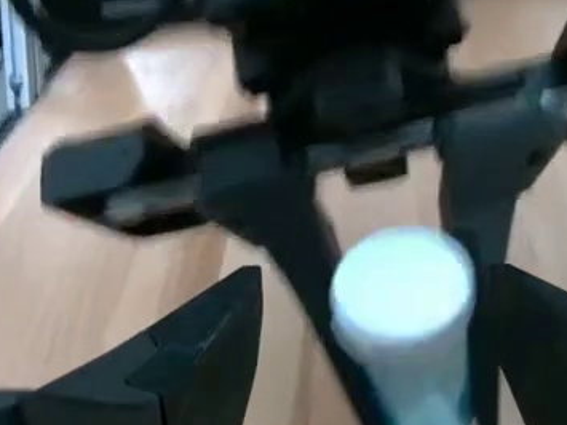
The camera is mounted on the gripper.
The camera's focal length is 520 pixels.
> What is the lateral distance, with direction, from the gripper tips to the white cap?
right: 6 millimetres
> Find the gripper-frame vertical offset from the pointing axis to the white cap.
up: 5 millimetres
